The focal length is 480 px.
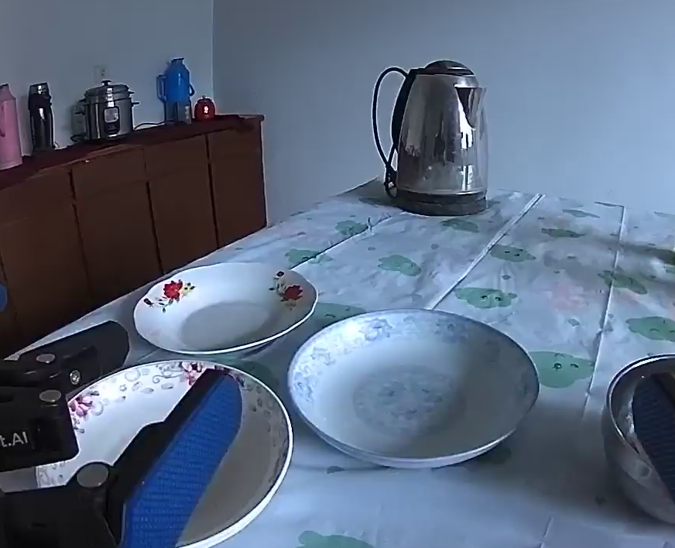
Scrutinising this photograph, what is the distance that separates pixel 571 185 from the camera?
1763 mm

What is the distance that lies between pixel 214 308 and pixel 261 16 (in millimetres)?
2388

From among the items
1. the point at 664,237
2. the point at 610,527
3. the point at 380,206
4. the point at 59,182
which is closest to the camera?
the point at 610,527

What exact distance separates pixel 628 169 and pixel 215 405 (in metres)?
1.943

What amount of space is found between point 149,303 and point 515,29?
71.40 inches

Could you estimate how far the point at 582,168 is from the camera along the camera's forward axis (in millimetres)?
1711

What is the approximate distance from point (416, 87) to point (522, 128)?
4.174 ft

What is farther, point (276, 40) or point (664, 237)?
point (276, 40)

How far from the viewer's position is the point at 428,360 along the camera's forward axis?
0.379 meters

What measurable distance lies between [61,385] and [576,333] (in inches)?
16.26

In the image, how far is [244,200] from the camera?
8.630 feet

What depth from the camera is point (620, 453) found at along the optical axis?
204 mm

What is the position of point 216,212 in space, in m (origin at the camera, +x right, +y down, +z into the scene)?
(-0.652, -0.314, 2.471)

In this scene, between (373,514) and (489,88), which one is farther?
(489,88)

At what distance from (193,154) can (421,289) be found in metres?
2.020

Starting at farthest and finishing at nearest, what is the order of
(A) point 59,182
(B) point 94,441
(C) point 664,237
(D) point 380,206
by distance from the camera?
(A) point 59,182
(D) point 380,206
(C) point 664,237
(B) point 94,441

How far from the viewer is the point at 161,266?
7.339 ft

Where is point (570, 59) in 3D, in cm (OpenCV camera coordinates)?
(89.6, -84.9, 157.6)

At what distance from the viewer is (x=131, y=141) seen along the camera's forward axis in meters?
1.970

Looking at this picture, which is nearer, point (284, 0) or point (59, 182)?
point (59, 182)

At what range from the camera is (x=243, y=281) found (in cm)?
50.5

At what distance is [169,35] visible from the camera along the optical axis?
2.347 m

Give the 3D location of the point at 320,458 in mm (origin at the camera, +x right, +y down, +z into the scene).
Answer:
(-15, 119, 292)
